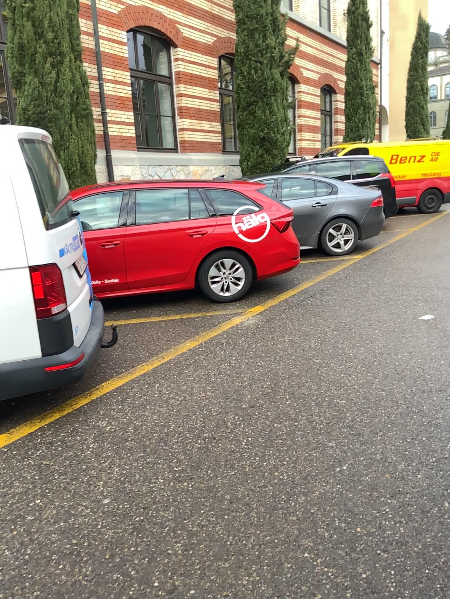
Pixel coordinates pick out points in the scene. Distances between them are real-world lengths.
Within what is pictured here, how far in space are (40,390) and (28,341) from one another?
2.59 ft

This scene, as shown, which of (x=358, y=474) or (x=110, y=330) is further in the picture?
(x=110, y=330)

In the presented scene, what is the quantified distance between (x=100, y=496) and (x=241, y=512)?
2.35ft

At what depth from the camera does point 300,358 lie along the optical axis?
4.08 metres

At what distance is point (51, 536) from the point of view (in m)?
2.21

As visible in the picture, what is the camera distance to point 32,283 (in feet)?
9.58

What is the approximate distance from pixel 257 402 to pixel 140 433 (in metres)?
0.81

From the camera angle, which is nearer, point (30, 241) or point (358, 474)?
point (358, 474)

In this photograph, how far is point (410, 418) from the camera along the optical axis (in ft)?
9.88

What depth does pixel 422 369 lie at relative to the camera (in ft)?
12.1

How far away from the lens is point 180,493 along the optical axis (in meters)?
2.44

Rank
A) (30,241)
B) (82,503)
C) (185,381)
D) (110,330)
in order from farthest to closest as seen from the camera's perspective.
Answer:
(110,330) > (185,381) > (30,241) > (82,503)

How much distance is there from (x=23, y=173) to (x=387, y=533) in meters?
2.66

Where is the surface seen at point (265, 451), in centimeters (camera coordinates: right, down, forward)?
(23, 88, 276)

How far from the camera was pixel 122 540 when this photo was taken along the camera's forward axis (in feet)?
7.08

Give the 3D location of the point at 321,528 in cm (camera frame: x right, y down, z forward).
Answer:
(42, 102, 216)

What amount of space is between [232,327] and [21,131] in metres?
2.68

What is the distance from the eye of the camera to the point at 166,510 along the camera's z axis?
233 centimetres

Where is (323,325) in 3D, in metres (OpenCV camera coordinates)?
(0.97, 0.32, 4.86)

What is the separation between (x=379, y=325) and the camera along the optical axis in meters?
4.73

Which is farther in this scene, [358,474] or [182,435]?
[182,435]

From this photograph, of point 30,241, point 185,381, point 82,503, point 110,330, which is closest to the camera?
point 82,503

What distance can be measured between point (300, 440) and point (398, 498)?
2.18ft
